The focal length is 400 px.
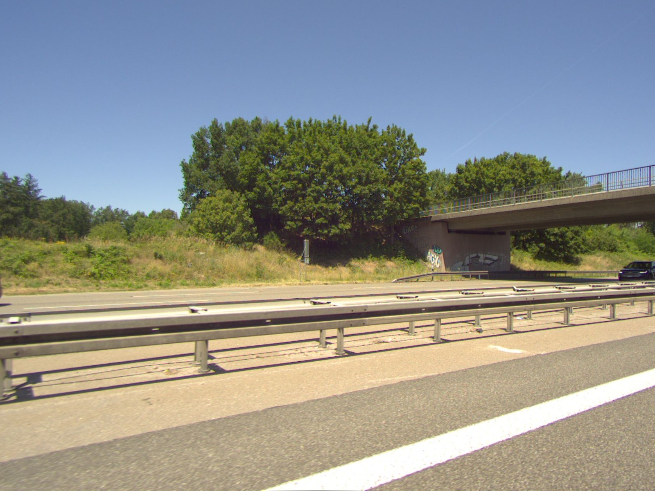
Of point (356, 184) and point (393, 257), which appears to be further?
point (393, 257)

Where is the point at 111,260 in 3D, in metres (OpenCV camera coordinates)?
(-13.33, 0.85, 24.59)

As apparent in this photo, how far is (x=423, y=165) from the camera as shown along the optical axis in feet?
140

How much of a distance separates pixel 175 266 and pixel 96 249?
480 cm

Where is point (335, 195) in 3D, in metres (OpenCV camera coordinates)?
(0.69, -4.37, 36.87)

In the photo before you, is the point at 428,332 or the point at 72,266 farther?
the point at 72,266

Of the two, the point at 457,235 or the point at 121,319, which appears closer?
the point at 121,319

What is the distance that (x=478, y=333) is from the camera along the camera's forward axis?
23.7 feet

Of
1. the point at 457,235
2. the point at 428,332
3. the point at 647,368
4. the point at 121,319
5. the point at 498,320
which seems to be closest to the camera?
the point at 121,319

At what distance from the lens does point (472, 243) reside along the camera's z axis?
46.7m

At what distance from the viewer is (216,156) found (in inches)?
1740

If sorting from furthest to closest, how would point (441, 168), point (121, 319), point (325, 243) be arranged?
point (441, 168) → point (325, 243) → point (121, 319)

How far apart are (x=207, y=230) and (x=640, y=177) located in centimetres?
3392

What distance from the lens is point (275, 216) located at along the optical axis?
44348 mm

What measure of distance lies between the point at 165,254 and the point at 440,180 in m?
54.2

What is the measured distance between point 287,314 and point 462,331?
3.84m

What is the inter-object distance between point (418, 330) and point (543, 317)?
3.79m

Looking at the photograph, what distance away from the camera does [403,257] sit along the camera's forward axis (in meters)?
43.1

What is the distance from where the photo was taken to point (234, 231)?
36161 mm

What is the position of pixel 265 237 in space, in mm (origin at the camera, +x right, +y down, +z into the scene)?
(-6070, -796, 39082)

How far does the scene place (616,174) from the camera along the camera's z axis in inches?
1091

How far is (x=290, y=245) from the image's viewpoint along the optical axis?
127 ft

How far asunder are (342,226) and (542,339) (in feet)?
101
